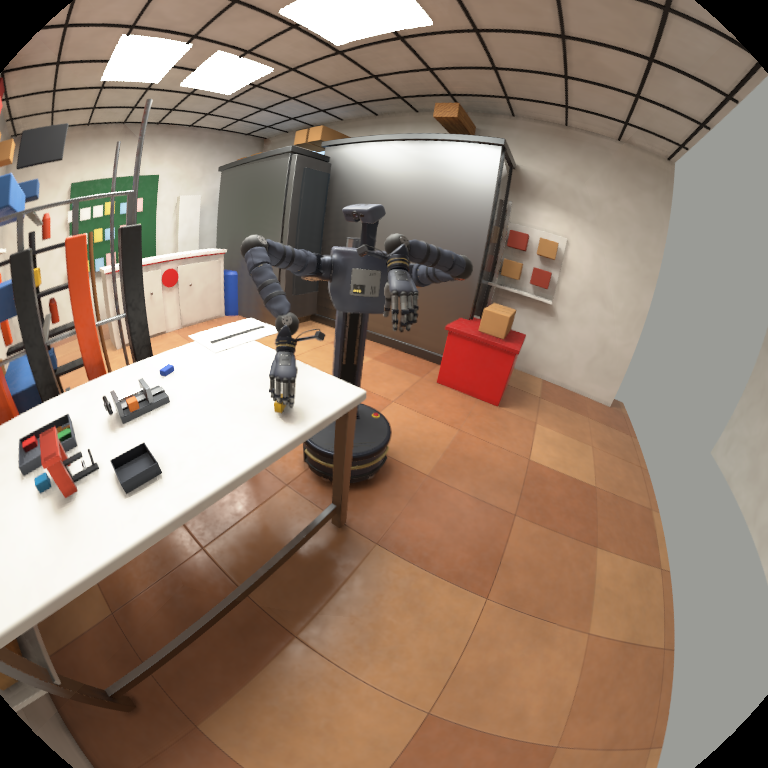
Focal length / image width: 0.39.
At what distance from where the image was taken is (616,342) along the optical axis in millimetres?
2741

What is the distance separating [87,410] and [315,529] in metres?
1.023

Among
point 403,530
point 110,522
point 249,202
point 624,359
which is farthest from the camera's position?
point 249,202

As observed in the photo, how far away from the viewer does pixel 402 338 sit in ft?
11.244

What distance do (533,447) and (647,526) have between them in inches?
46.15

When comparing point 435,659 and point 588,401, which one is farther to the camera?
point 588,401

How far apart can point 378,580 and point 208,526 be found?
2.837ft

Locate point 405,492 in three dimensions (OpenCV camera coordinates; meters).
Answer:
(0.123, 0.621, 1.625)

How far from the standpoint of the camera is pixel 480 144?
2.143 m

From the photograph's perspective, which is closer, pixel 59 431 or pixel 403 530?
pixel 59 431

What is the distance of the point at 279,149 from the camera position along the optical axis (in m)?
2.540

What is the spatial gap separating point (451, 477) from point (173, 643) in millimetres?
1698

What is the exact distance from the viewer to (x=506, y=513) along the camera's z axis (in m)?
1.537

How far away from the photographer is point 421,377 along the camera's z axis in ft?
9.682

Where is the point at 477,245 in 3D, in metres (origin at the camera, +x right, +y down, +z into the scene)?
(0.915, -1.355, 2.600)

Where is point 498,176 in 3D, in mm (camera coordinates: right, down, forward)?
(1097, -1987, 2222)

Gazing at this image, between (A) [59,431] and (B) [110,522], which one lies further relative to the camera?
(A) [59,431]

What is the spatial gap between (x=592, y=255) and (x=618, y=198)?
0.806 m

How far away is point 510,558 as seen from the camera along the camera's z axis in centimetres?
126.1

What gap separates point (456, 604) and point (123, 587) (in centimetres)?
151.5

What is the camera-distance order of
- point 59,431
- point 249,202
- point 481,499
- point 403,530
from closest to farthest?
1. point 59,431
2. point 403,530
3. point 481,499
4. point 249,202

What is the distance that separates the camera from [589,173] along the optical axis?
2.185 meters

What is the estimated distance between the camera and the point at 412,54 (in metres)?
1.483
